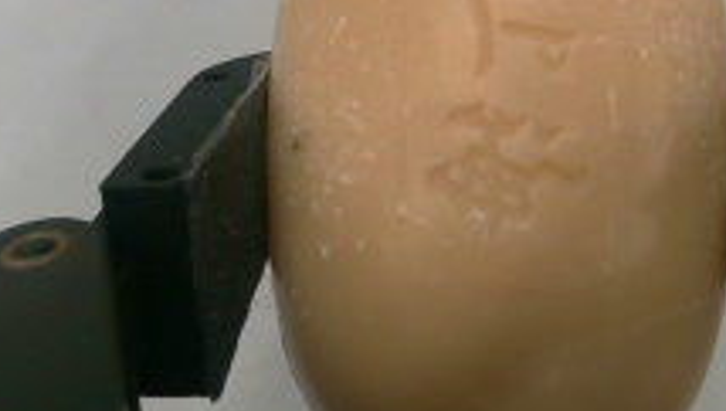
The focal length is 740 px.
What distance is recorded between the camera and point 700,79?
0.263 feet

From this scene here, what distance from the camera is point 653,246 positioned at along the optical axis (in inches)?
3.08

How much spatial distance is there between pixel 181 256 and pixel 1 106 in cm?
13.1

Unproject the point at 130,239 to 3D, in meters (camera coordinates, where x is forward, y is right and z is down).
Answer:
(0.076, -0.022, 0.003)

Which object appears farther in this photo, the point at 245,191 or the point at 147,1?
the point at 147,1

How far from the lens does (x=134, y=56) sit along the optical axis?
0.182 m

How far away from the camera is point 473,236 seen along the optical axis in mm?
77

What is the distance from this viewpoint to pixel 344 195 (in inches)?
3.20

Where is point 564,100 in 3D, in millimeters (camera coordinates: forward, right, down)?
(76, 21, -11)

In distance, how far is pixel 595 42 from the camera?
7.6 cm

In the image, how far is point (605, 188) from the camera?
7.6 centimetres

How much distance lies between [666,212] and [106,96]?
0.142 meters

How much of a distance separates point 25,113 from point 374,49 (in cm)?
13.2

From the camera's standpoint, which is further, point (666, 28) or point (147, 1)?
point (147, 1)

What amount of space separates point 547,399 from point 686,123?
0.034m

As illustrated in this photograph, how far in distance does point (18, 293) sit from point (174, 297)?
0.014m

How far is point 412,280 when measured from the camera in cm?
7.9

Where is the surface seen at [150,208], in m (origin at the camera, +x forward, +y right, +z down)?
(0.074, -0.020, 0.000)

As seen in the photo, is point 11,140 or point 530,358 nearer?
point 530,358

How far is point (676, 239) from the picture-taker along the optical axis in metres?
0.080
